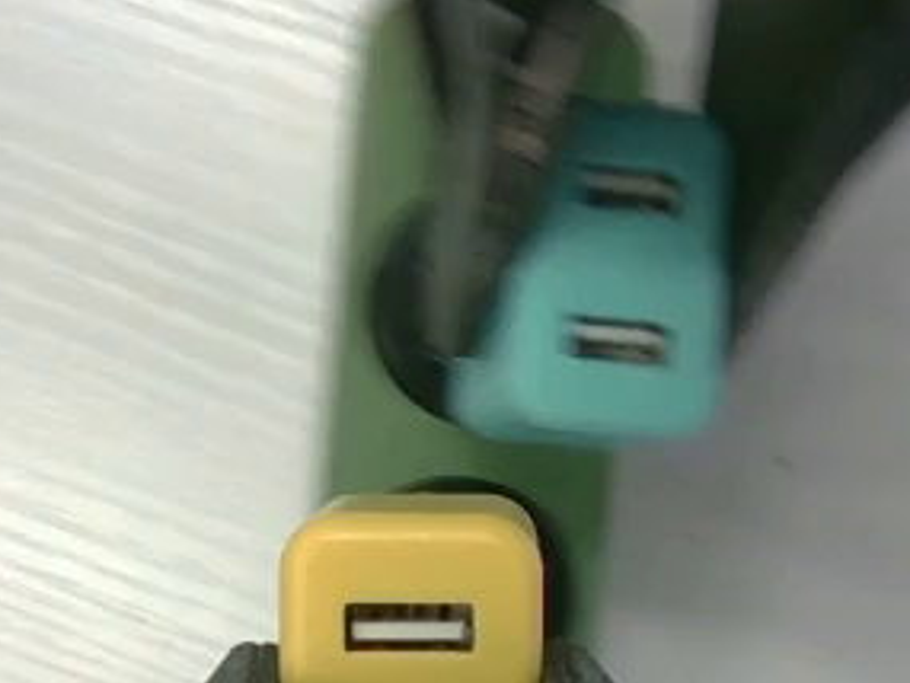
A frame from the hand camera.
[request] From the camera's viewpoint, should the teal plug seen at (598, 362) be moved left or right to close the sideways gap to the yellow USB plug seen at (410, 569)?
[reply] left
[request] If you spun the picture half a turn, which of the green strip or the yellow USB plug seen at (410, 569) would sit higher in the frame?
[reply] the yellow USB plug
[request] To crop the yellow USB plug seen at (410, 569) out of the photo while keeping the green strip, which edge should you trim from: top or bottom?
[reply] bottom
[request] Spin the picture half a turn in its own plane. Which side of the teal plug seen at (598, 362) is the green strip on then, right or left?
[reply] right
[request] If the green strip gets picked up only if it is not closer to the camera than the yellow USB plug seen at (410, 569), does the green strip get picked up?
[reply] yes
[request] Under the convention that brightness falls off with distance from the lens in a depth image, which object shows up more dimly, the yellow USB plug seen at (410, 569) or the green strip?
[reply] the green strip
